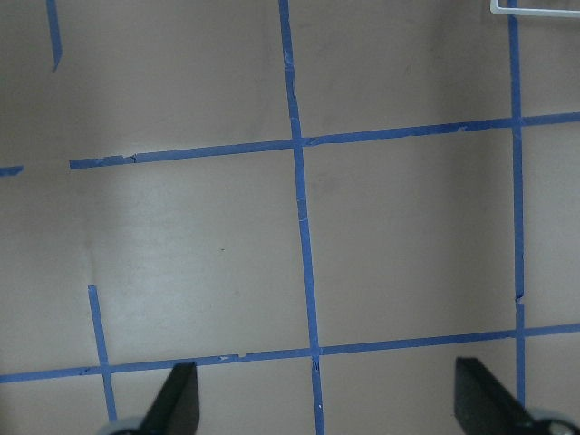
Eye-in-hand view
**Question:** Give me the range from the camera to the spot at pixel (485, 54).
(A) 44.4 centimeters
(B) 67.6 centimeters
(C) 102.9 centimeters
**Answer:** (A) 44.4 centimeters

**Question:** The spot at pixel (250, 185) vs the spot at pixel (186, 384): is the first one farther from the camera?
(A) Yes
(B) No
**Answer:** (A) Yes

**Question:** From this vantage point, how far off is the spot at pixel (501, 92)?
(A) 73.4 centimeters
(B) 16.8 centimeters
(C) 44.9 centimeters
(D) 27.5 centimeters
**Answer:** (C) 44.9 centimeters

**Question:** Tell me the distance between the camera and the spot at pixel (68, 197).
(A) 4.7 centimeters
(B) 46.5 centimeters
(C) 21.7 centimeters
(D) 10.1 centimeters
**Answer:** (B) 46.5 centimeters

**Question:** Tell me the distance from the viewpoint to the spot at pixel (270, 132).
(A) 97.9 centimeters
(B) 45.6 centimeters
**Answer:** (B) 45.6 centimeters

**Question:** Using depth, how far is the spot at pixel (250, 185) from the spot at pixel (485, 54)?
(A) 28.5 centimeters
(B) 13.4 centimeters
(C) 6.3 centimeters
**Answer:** (A) 28.5 centimeters

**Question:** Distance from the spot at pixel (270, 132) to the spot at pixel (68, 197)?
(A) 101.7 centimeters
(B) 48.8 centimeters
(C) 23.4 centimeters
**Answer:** (C) 23.4 centimeters

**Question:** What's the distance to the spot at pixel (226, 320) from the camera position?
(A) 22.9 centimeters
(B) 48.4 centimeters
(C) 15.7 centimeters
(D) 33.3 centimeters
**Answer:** (B) 48.4 centimeters

